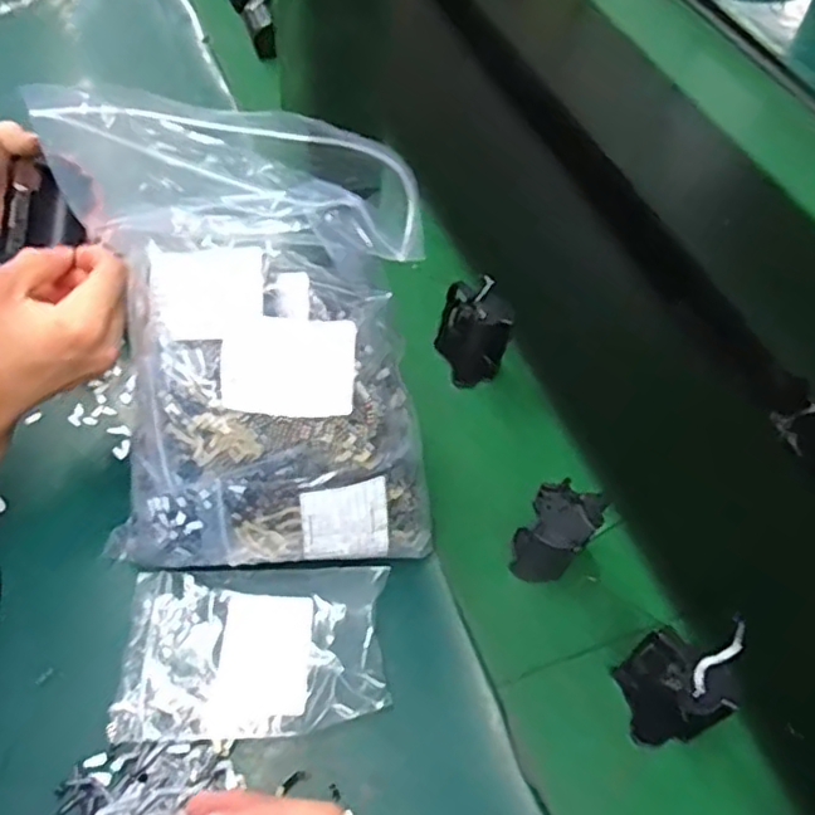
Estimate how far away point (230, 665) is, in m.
0.420
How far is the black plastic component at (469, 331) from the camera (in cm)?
58.0
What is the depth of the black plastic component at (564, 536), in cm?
47.8
